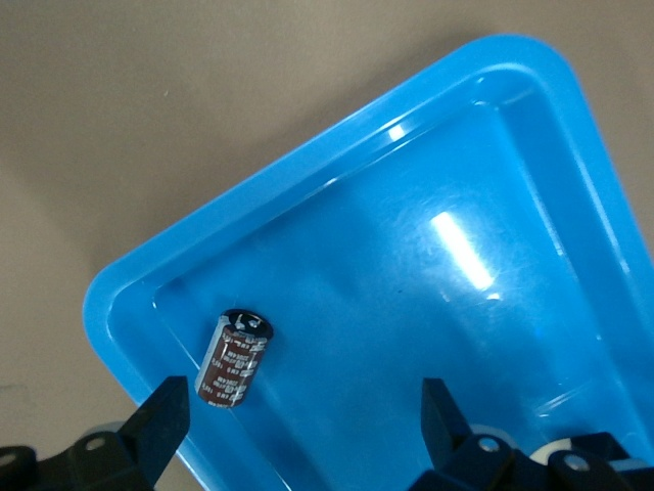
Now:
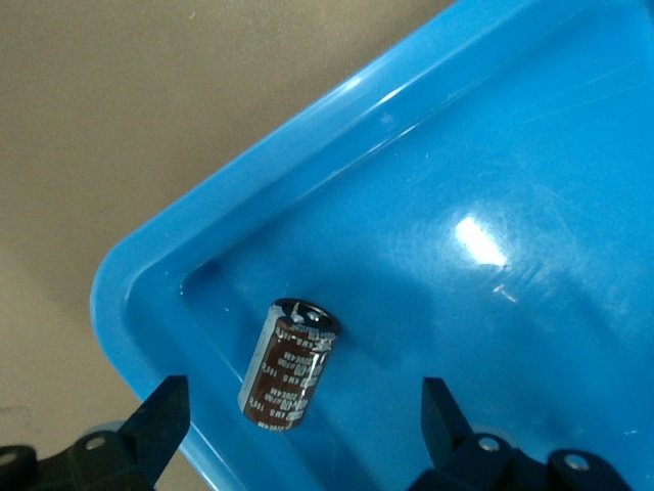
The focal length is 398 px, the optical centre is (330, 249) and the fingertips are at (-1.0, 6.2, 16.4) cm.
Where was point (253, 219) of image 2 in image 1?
[211, 248]
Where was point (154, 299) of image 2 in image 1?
[132, 307]
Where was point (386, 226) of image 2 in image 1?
[313, 257]
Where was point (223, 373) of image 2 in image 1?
[185, 363]
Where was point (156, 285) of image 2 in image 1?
[134, 297]
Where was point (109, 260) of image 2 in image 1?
[99, 278]
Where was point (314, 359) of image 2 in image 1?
[252, 356]
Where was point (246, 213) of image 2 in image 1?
[205, 246]
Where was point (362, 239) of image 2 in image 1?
[294, 266]
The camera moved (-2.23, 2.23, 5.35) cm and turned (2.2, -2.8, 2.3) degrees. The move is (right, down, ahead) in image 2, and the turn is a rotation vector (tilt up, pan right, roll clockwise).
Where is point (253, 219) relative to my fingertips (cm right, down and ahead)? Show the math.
Same point in image 1: (211, 248)
Lens distortion: small
Without the rotation = (211, 248) rotated by (-2.2, 2.8, -2.3) degrees = (232, 268)
Shift in y = 268 - 219 = 49 px
Pixels from centre = 268 - 249 = 19 px
Depth = (focal length * move down - pixels from centre * move ahead) / shift = (398 * 2.23 - 19 * 5.35) / 49 = (887.54 - 101.65) / 49 = 785.89 / 49 = 16.0 cm
Right of the camera = (x - centre x) * depth / focal length = (253 - 330) * 16.0 / 398 = -3.1 cm
Down from the camera = (y - centre y) * depth / focal length = (219 - 249) * 16.0 / 398 = -1.2 cm
From the fingertips = (right, down, depth) - fingertips = (-3.1, -1.2, 16.0) - (-1.0, 6.2, 16.4) = (-2.1, -7.4, -0.4) cm
Would closing now pinch that exact spot? no
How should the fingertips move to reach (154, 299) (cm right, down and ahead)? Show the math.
Same point in image 1: (132, 307)
Lens distortion: small
Without the rotation = (132, 307) rotated by (-2.2, 2.8, -2.3) degrees = (157, 329)
Shift in y = 329 - 299 = 30 px
Pixels from centre = 329 - 249 = 80 px
Depth = (focal length * move down - pixels from centre * move ahead) / shift = (398 * 2.23 - 80 * 5.35) / 30 = (887.54 - 428) / 30 = 459.54 / 30 = 15.3 cm
Right of the camera = (x - centre x) * depth / focal length = (154 - 330) * 15.3 / 398 = -6.8 cm
Down from the camera = (y - centre y) * depth / focal length = (299 - 249) * 15.3 / 398 = 1.9 cm
From the fingertips = (right, down, depth) - fingertips = (-6.8, 1.9, 15.3) - (-1.0, 6.2, 16.4) = (-5.8, -4.3, -1.1) cm
Would closing now pinch that exact spot? no
